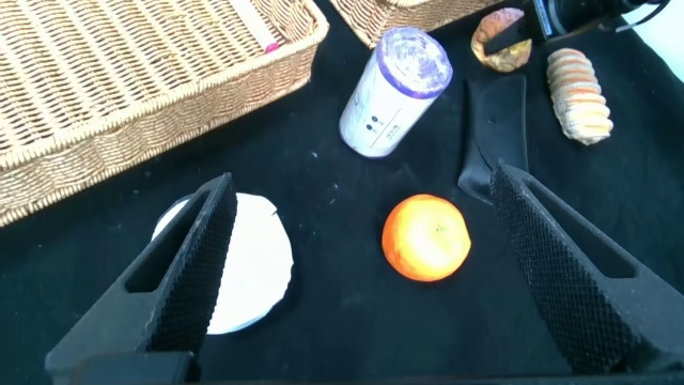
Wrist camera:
What's the distance to pixel (454, 25) from the camera position?
A) 946 millimetres B) 126 millimetres C) 246 millimetres D) 483 millimetres
=> D
what depth is pixel (226, 36) at
A) 344 millimetres B) 157 millimetres
=> A
I'd like to know which is nearer the camera: pixel (66, 142) or pixel (302, 288).
A) pixel (302, 288) B) pixel (66, 142)
=> B
How far does the camera sit from pixel (553, 46)?
A) 524 millimetres B) 895 millimetres C) 2617 millimetres D) 1531 millimetres
=> A
Is the camera more than 1000 millimetres away from pixel (628, 148)?
A) Yes B) No
=> B
Is pixel (344, 218) out past 500 millimetres from the camera?
A) No B) Yes
=> A
how far away is pixel (628, 148) from pixel (553, 46)
A) 185 millimetres B) 324 millimetres C) 105 millimetres
=> A
What's the spatial distance between pixel (226, 36) and pixel (454, 25)?
A) 614 millimetres B) 320 millimetres C) 167 millimetres D) 1176 millimetres
=> B
